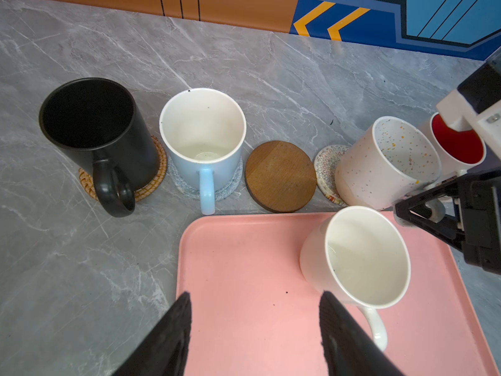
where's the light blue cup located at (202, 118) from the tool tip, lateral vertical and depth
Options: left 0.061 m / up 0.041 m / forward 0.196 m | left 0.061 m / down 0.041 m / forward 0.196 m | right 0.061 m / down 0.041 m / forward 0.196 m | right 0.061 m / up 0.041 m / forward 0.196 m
left 0.061 m / up 0.041 m / forward 0.196 m

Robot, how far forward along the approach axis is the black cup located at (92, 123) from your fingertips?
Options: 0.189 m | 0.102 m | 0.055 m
0.189 m

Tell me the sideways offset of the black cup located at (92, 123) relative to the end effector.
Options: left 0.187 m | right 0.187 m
left 0.187 m

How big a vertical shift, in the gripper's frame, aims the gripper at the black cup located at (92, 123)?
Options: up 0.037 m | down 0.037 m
up 0.037 m

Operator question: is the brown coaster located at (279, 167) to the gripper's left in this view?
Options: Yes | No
No

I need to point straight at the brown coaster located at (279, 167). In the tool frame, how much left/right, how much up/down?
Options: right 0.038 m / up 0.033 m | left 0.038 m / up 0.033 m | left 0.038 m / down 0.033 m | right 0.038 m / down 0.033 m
right 0.038 m / down 0.033 m

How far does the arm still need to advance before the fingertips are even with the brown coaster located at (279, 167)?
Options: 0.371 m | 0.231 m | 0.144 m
0.231 m

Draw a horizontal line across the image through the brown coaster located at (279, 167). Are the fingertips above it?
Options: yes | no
no

